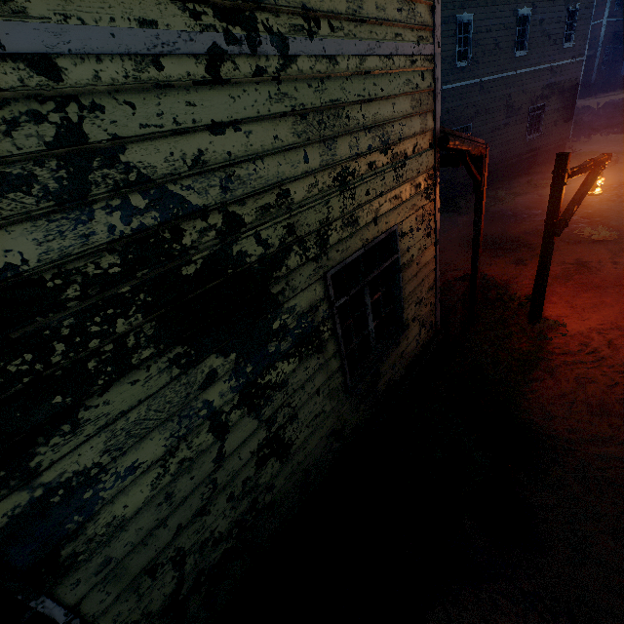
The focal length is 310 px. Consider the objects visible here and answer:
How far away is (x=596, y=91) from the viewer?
27078mm

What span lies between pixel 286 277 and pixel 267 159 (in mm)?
871

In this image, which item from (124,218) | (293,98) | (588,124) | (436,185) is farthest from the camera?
(588,124)

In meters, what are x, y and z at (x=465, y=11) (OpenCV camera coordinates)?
(6.27, -12.28, 12.73)

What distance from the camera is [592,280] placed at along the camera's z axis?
7.78m

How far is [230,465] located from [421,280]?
358 centimetres

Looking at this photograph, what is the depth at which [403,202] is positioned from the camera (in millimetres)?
3799

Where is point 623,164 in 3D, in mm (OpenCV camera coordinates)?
(15780, -7483, 15805)

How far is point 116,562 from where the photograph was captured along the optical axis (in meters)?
1.90

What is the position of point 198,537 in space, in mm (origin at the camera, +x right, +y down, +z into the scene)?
(-854, 1697, 2346)

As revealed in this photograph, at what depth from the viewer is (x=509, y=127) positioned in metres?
16.4

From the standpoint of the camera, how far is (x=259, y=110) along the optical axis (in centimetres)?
205

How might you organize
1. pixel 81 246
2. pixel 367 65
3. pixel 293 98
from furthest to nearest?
pixel 367 65 → pixel 293 98 → pixel 81 246

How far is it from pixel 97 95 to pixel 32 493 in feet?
6.29

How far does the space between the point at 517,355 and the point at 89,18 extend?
720 cm

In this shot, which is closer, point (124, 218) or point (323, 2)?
point (124, 218)

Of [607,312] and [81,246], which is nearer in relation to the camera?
[81,246]

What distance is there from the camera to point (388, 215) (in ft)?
11.8

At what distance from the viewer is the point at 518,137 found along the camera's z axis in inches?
669

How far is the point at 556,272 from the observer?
839 centimetres

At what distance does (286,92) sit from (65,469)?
105 inches

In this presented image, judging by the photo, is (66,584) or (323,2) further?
(323,2)

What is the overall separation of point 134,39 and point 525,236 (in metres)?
12.5
